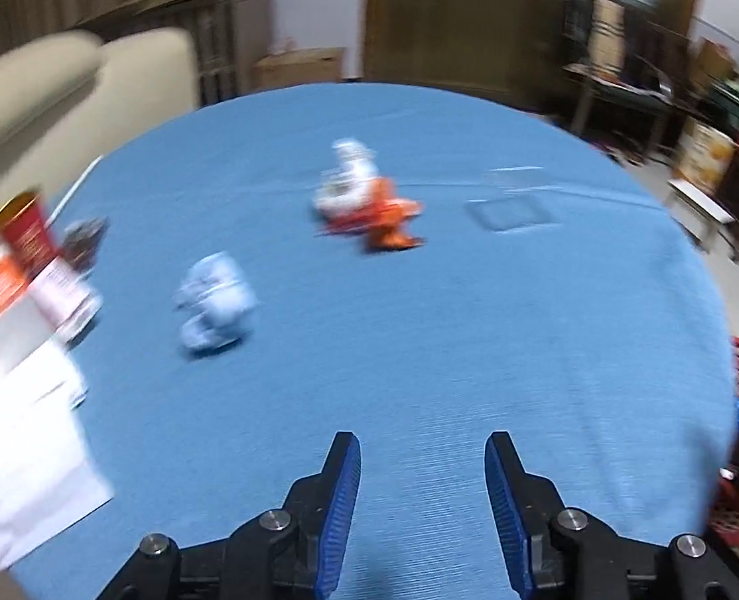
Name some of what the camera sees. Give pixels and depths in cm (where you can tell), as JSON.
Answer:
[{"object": "red can", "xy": [32, 233]}, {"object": "round blue table", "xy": [420, 362], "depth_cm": 25.6}]

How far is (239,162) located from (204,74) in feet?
5.794

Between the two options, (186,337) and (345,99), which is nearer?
(186,337)

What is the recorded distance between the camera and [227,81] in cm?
178.9

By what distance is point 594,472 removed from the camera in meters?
0.196

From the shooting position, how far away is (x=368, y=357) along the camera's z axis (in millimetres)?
260

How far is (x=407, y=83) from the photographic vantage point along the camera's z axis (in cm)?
241.8

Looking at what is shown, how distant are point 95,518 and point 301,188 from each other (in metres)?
0.350

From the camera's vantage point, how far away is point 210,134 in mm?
552

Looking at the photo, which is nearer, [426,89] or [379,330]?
[379,330]

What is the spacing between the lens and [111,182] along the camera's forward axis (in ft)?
1.545

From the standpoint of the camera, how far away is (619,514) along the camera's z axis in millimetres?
175

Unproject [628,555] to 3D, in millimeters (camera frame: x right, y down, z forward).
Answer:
(51, 51, 57)

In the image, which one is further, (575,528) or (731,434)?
(731,434)

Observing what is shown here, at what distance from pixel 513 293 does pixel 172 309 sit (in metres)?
0.266

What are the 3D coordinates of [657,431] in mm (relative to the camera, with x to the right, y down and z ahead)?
(190, 84, 210)

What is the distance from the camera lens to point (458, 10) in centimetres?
201.9

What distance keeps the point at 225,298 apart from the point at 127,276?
0.155 m
